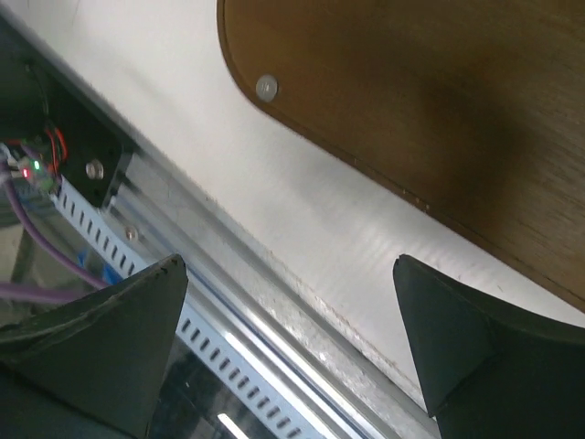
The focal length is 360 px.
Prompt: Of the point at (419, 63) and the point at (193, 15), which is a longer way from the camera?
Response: The point at (193, 15)

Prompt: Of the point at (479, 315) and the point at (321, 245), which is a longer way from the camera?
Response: The point at (321, 245)

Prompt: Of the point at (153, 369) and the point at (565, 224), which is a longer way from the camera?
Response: The point at (565, 224)

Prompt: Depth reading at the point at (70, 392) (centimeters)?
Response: 7.2 centimeters

